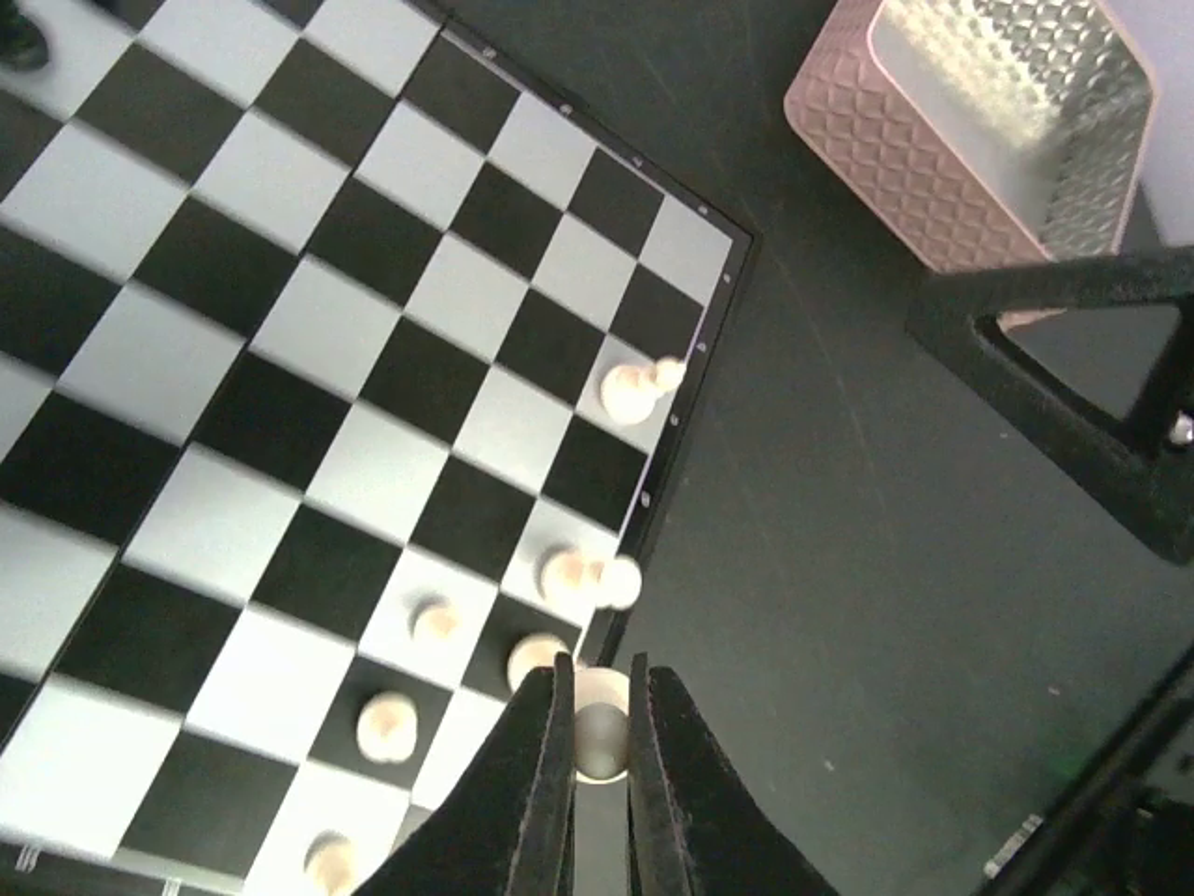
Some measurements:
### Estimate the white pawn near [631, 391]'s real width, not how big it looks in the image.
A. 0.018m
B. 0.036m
A.

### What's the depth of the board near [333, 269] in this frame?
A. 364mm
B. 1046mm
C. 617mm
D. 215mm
D.

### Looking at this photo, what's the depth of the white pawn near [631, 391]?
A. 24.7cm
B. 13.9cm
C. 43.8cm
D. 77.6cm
A.

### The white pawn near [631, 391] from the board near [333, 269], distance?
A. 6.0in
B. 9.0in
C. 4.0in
C.

